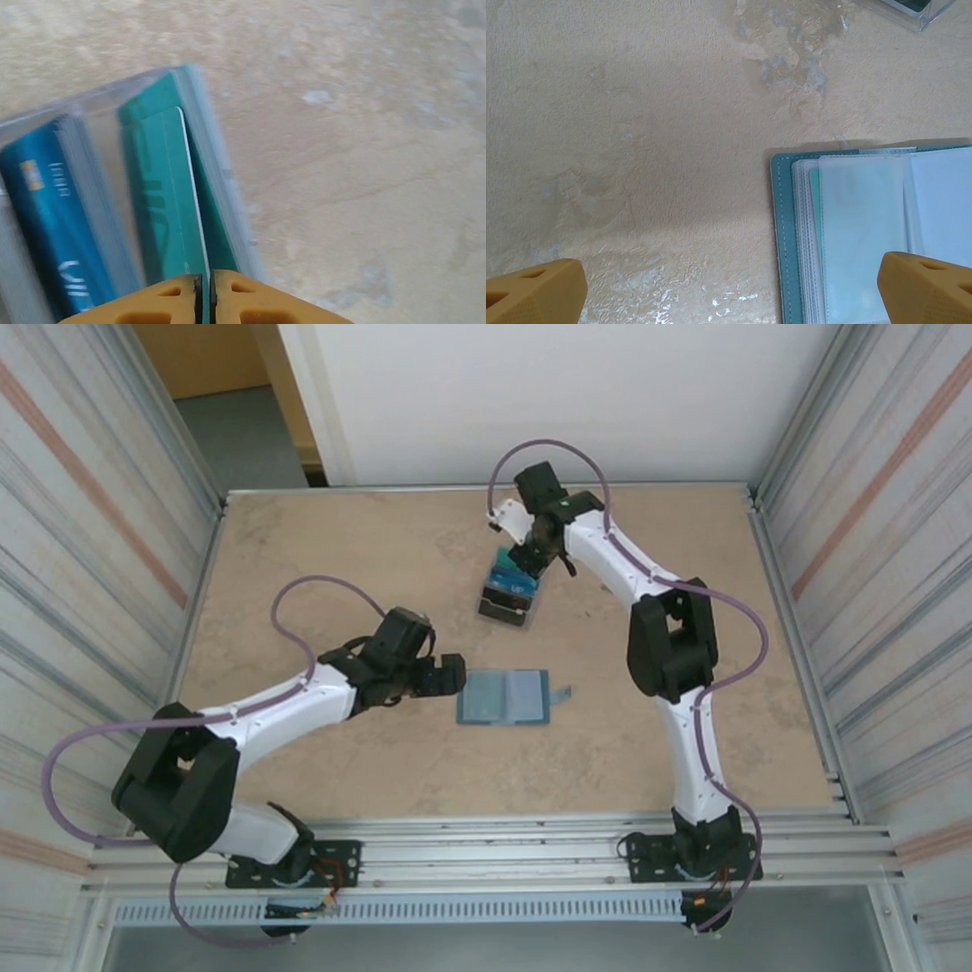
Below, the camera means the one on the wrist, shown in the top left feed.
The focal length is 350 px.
Query: Does the hand have to go higher or lower in its camera image to point at the thin teal credit card near (x=166, y=208)?
Result: up
Query: What lateral correction lines the TCP up with the blue credit card near (x=63, y=216), in m? Digits only. Use signs: + is right.
Result: -0.047
Query: Could you work out how far sideways the hand needs to shift to line up with the thin teal credit card near (x=166, y=208), in m? Digits only. Use signs: + is right.
Result: -0.013
